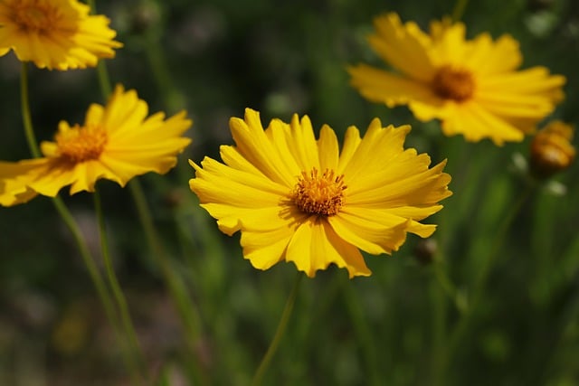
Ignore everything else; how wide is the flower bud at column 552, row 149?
1.0 centimetres.
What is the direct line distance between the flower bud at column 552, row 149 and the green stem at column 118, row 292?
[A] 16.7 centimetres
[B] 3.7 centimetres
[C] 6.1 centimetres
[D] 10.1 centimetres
D
